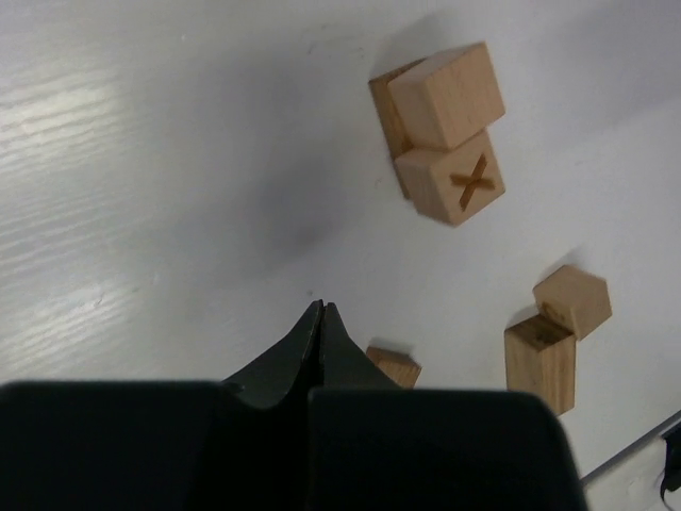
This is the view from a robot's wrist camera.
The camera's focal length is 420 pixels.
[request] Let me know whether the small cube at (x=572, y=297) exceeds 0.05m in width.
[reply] No
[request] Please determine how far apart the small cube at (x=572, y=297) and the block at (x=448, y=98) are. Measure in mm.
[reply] 159mm
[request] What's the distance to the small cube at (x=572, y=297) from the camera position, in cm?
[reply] The small cube at (x=572, y=297) sits about 24.7cm away.
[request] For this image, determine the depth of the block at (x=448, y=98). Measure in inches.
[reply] Depth: 6.1in.
